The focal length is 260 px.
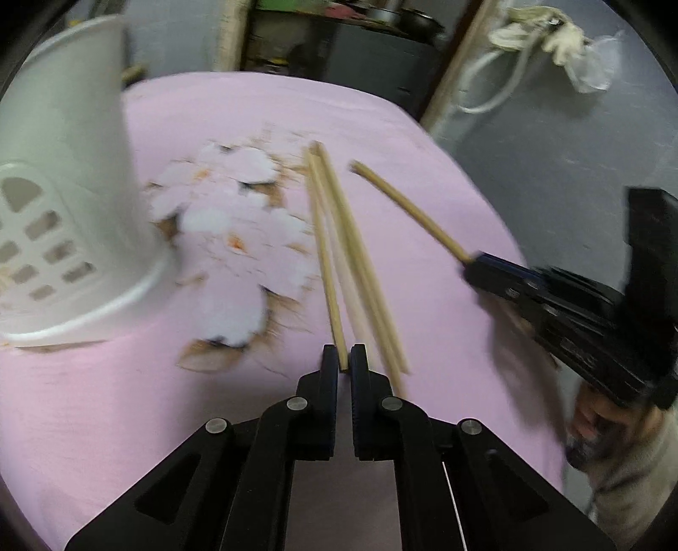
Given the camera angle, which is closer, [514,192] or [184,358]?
[184,358]

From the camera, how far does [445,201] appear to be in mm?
239

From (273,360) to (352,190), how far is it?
154 mm

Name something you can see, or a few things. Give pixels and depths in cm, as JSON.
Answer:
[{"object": "thin pale bamboo chopstick", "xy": [323, 254], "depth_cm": 17.1}]

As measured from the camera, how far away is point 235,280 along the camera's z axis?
0.14m

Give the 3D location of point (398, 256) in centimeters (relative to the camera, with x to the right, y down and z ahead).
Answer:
(4.3, -2.2, 18.7)

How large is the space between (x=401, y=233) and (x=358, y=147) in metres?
0.13

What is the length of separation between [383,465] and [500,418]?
0.09m

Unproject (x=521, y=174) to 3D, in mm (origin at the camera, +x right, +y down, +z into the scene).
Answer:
(553, -343, 602)

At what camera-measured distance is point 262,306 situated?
5.55 inches

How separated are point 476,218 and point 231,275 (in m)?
0.24

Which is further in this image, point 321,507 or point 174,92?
point 174,92

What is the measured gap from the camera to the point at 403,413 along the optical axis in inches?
2.87

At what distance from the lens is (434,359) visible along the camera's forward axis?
152mm

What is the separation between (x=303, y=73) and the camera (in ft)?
3.55

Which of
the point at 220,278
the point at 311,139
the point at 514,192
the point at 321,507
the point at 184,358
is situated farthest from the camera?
the point at 514,192

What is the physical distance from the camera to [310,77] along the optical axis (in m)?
0.98

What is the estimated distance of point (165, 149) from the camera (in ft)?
0.61
